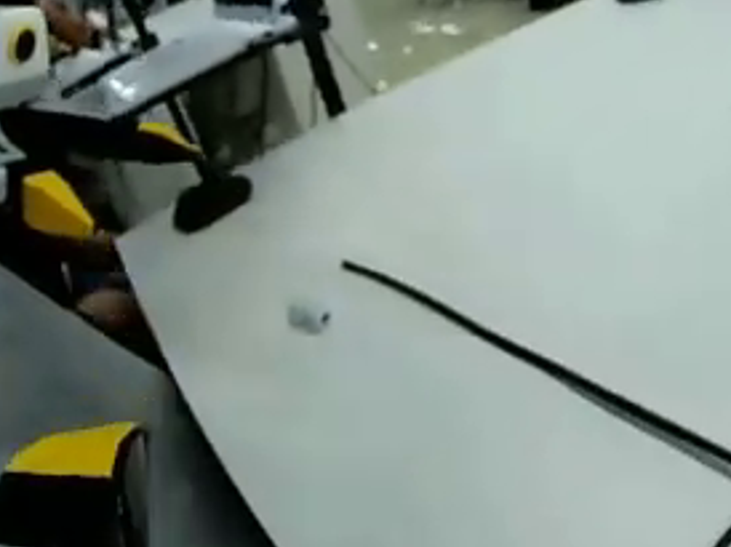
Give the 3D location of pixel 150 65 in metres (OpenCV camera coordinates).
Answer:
(-0.334, -0.300, 0.772)

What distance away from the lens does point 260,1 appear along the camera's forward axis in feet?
2.29

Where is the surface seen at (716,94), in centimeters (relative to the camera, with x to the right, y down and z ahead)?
(39.0, -18.6, 51.8)

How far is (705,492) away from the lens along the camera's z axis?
22.8 cm

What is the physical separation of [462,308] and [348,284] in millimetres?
103

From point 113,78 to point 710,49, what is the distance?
883 mm

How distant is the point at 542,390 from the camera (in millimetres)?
316

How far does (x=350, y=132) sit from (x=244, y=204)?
0.17 metres

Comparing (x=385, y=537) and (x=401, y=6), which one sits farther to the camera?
(x=401, y=6)

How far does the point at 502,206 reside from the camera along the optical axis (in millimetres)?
477

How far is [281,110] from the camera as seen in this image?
2418 millimetres

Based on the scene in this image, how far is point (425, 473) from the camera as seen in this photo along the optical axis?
0.30 meters

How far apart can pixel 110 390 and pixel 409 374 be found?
206 mm

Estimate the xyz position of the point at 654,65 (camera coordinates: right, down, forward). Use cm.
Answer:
(37.2, -25.8, 62.2)

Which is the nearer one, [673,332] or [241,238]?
[673,332]

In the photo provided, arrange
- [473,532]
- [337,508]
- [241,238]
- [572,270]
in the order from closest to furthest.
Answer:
[473,532], [337,508], [572,270], [241,238]

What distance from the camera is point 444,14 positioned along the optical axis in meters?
4.20

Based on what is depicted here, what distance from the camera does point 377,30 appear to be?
430.8 cm

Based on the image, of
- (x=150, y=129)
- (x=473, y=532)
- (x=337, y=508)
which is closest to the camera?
(x=473, y=532)

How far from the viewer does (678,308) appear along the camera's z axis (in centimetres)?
32.5

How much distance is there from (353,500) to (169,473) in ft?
0.40

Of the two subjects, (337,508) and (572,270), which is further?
(572,270)

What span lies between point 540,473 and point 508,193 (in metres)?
0.28
